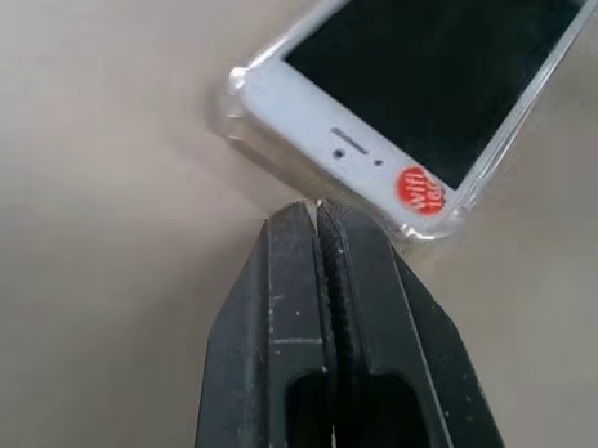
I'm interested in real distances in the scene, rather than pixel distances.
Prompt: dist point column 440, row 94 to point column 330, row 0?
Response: 0.040 m

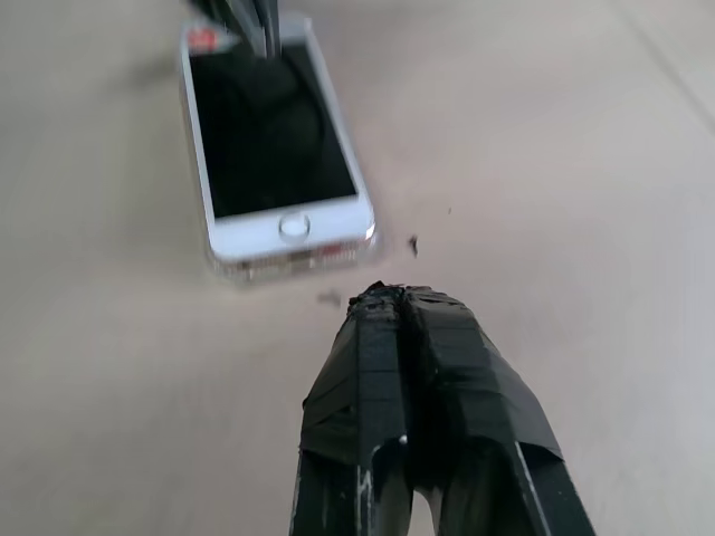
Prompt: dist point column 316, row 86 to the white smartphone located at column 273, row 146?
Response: 0.037 m

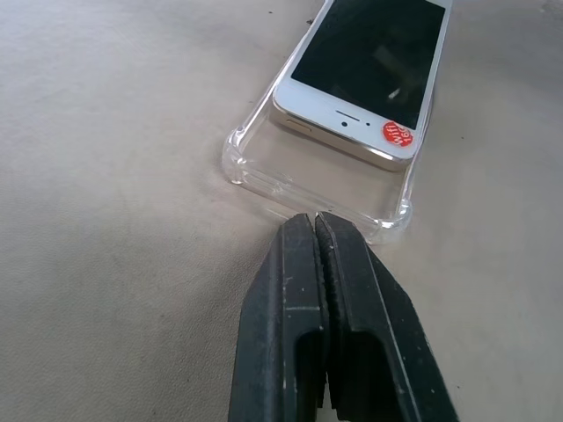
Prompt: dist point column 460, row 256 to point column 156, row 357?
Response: 0.104 m

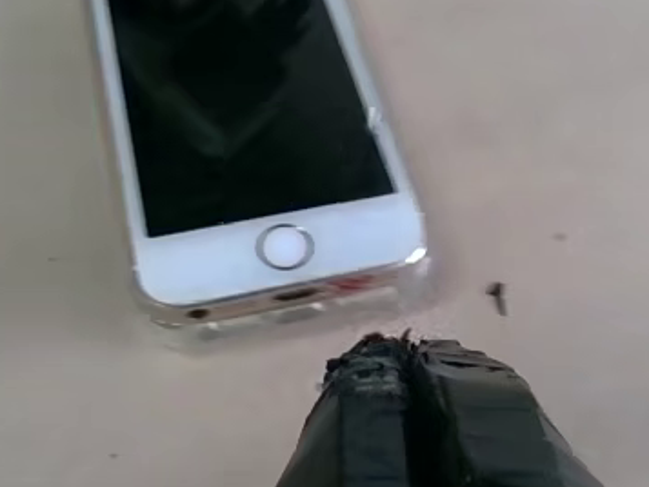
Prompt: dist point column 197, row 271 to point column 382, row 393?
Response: 0.077 m

